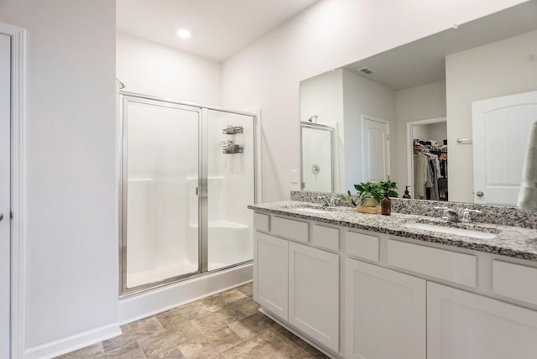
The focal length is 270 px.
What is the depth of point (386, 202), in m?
1.810
